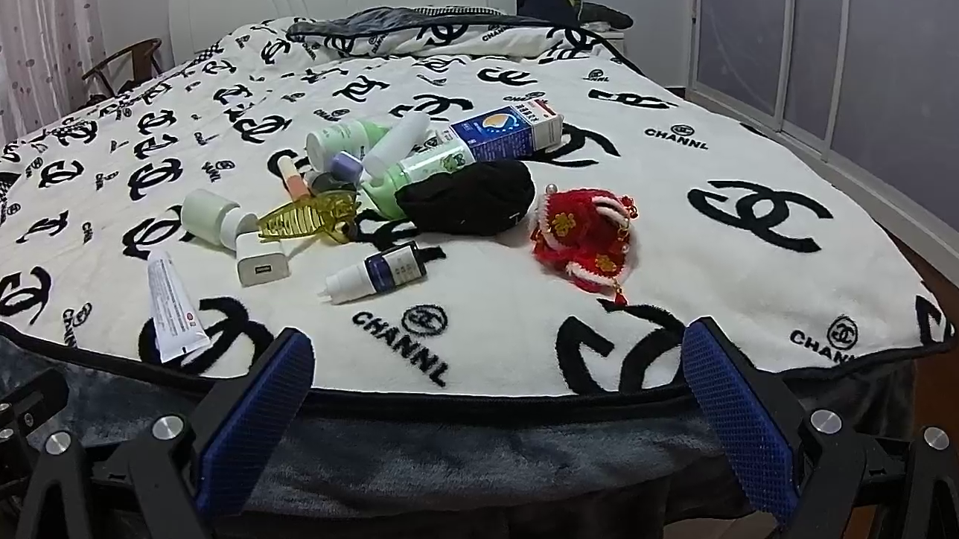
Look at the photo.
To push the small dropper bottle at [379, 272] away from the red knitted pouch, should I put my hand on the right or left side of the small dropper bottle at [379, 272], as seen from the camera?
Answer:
right
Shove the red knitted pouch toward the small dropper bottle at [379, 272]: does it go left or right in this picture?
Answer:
left
